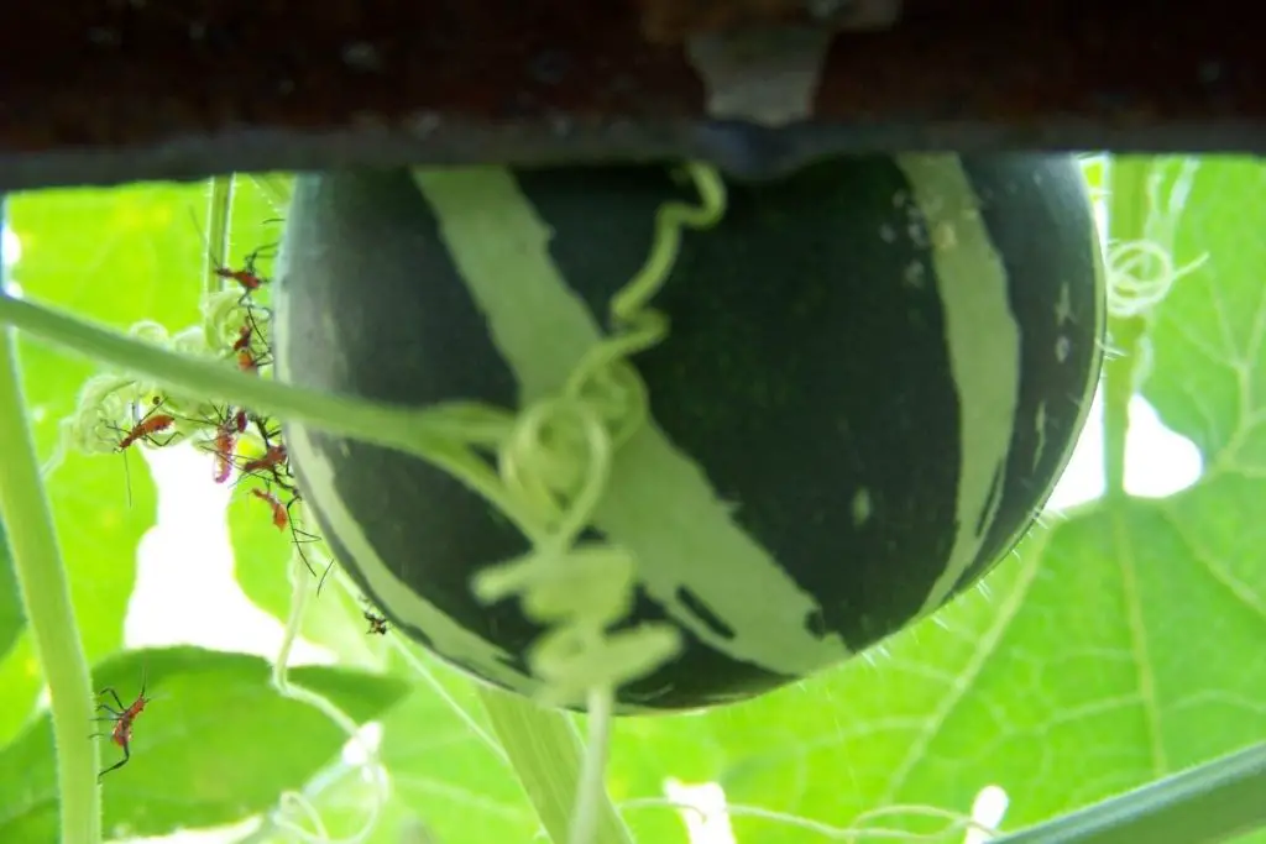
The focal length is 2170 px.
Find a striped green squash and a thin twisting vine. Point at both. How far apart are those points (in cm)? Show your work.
Striped green squash: at (757, 382), depth: about 31.9 cm
Thin twisting vine: at (577, 483), depth: about 29.9 cm
Offset in the image plane: about 3.0 cm
Depth offset = 31.9 - 29.9 = 2.0 cm
Straight-line distance = sqrt(offset in the image plane^2 + depth offset^2) = sqrt(3.0^2 + 2.0^2) = 3.6 cm
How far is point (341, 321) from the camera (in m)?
0.334
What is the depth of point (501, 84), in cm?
27.3
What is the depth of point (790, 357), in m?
0.321
